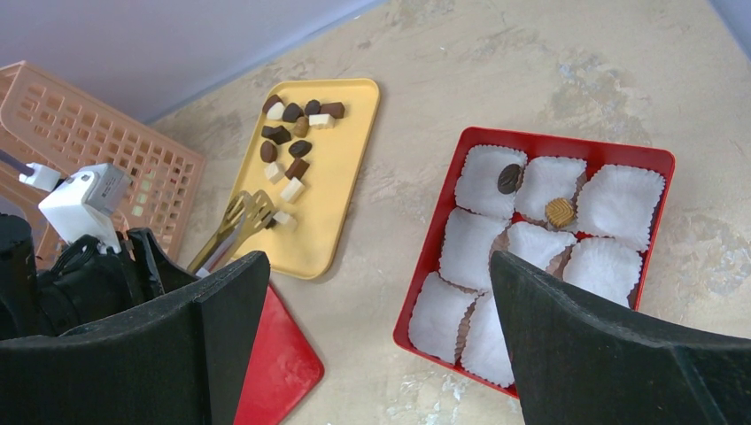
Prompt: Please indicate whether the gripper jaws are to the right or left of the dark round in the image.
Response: left

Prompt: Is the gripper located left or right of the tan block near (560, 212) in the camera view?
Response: left

